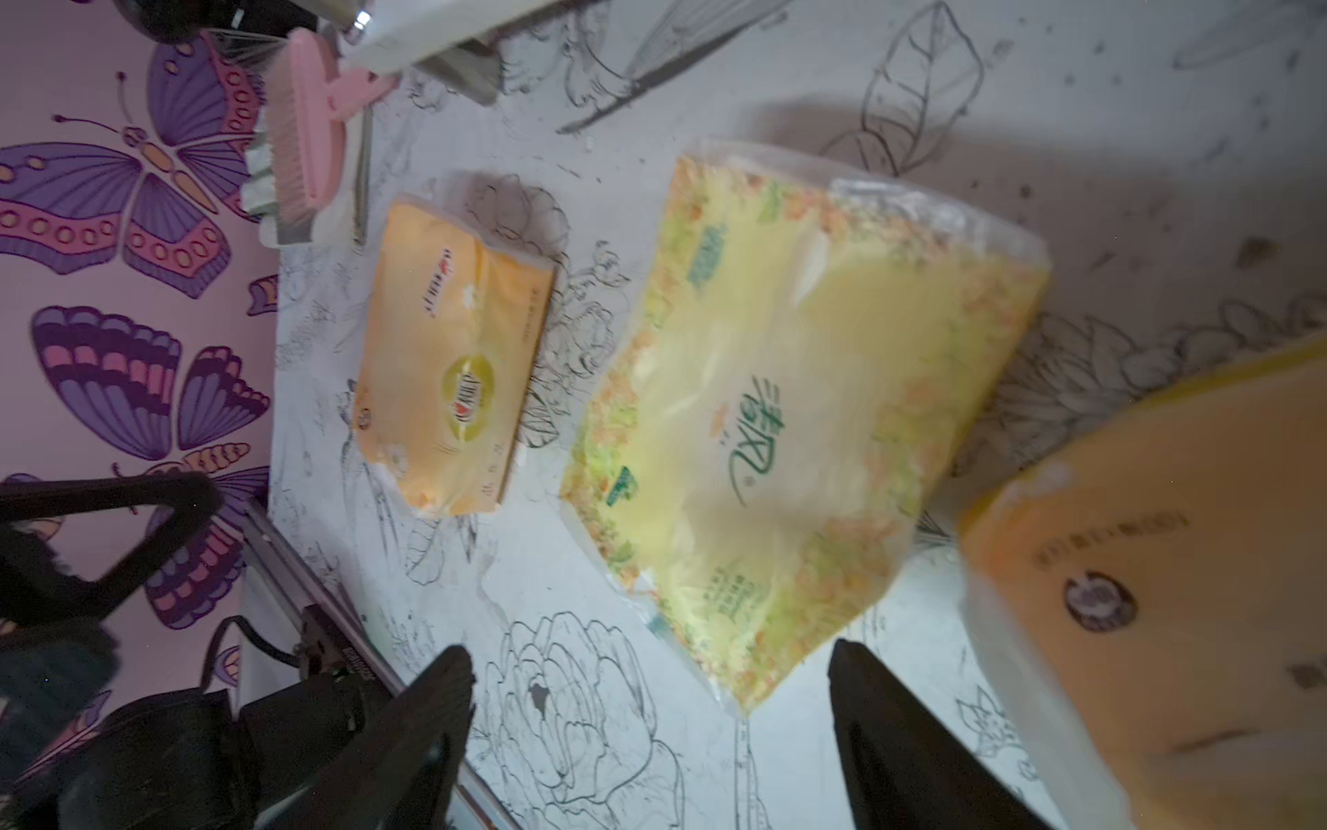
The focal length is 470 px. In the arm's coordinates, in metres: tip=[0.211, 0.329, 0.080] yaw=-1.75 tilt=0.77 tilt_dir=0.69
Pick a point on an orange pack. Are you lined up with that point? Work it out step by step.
Orange pack: pixel (1163, 575)
Spot straight below the gripper: (740, 608)
Error right in the image ≈ 0.080 m
Error up in the image ≈ 0.024 m
Image right, in the arm's axes = (cos(yaw), sin(yaw)) = (cos(-1.75), sin(-1.75)) = (-0.178, -0.984)
Image up, in the arm's axes = (-sin(yaw), cos(yaw)) = (0.984, -0.178)
Move = error right × image right + error up × image up = 0.080 × (-0.178, -0.984) + 0.024 × (0.984, -0.178) = (0.009, -0.083) m
Target = tip + move = (0.211, 0.329) + (0.009, -0.083) = (0.220, 0.246) m
Distance to move = √(0.009² + (-0.083)²) = 0.083 m
Lined up (within 0.02 m)? 0.083 ≥ 0.02, so no
